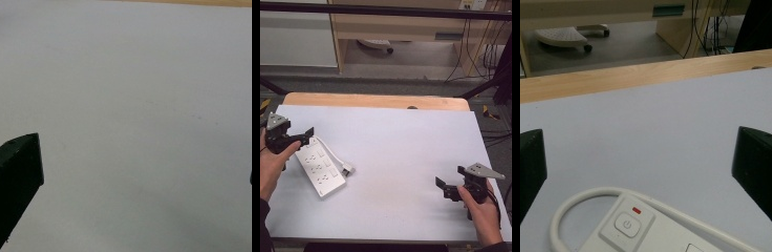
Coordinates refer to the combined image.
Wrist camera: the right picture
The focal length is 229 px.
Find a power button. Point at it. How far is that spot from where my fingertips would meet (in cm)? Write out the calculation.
Where the fingertips would meet: at (635, 141), depth: about 11.4 cm
Power button: at (627, 225), depth: about 16.8 cm
Forward = object depth - fingertip depth = 16.8 - 11.4 = 5.4 cm
Right of the fingertips: about -0.1 cm
Down from the fingertips: about 6.6 cm
Distance = sqrt(forward^2 + right^2 + down^2) = sqrt(5.4^2 + (-0.1)^2 + 6.6^2) = 8.5 cm
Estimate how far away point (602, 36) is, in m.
1.933
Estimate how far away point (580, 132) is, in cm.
27.2
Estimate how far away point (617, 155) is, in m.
0.250
